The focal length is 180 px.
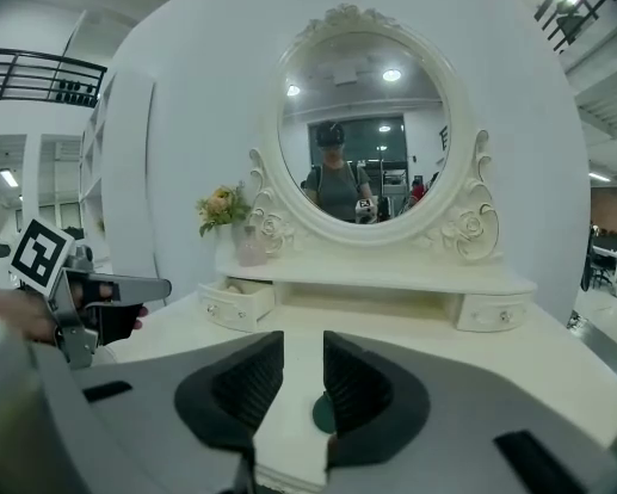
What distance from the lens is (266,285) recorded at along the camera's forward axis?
0.417 metres

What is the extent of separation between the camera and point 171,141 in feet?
2.075

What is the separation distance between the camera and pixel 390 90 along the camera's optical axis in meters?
0.354

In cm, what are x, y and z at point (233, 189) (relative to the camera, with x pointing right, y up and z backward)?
(-22.7, 17.6, -50.6)

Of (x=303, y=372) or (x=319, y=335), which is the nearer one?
(x=303, y=372)

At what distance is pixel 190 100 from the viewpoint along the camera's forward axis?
55.9cm

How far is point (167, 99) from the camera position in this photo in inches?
23.87

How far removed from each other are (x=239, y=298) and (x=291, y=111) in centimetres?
50.5

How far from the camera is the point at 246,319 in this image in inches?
12.54

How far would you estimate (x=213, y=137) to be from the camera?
0.549 m

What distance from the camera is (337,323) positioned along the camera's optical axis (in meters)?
0.348

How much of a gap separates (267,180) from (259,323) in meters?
0.363

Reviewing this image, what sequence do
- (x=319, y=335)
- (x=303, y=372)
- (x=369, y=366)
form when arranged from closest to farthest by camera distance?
(x=369, y=366), (x=303, y=372), (x=319, y=335)

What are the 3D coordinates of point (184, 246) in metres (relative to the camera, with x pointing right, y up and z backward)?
(-0.550, 0.002, -0.703)

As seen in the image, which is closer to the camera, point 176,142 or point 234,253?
point 234,253

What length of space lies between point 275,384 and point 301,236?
1.310ft

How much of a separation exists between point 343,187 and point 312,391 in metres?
0.426
